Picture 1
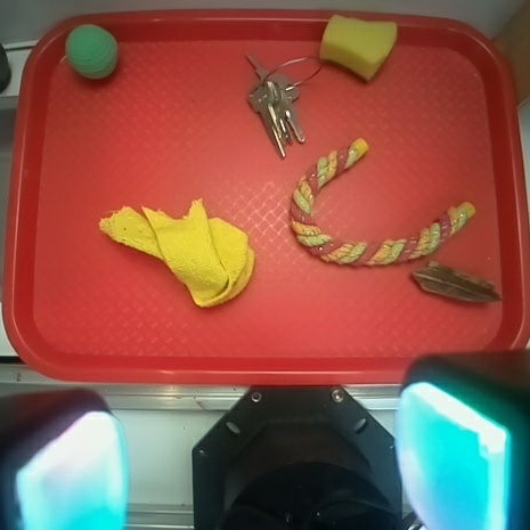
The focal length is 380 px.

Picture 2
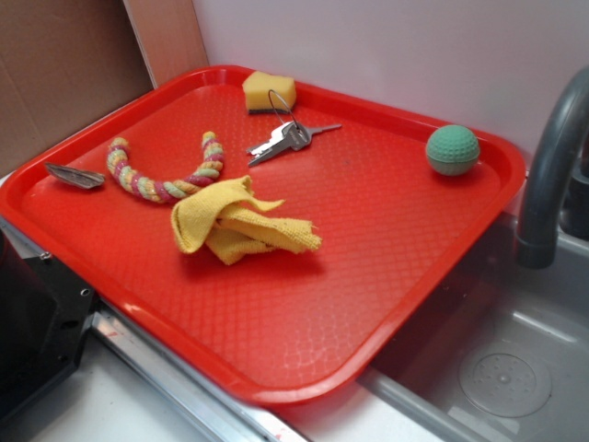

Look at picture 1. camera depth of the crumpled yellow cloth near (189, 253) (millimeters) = 250
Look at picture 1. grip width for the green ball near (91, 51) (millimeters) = 42
